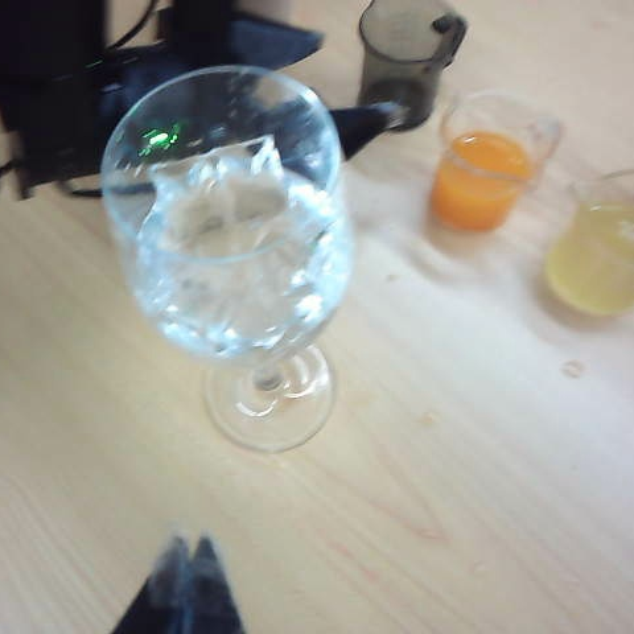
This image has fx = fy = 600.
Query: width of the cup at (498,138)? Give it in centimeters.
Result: about 5.6 centimeters
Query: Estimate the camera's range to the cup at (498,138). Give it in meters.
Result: about 0.346 meters
